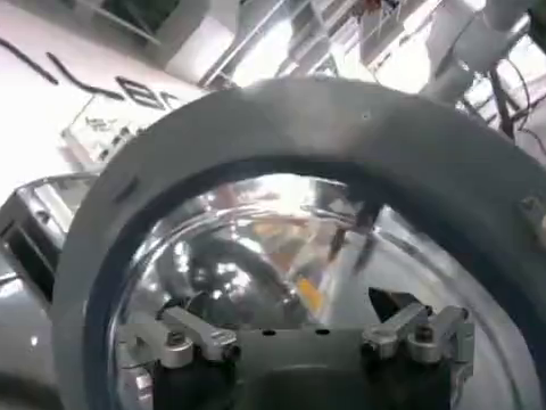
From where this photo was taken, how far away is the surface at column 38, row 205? 61.0 centimetres from the camera.
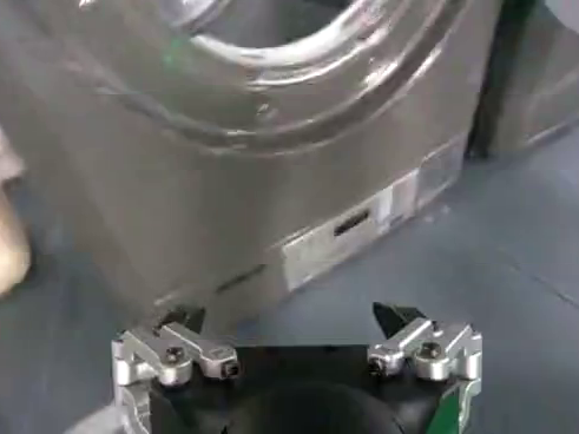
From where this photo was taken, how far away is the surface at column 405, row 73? 54.3 centimetres from the camera.
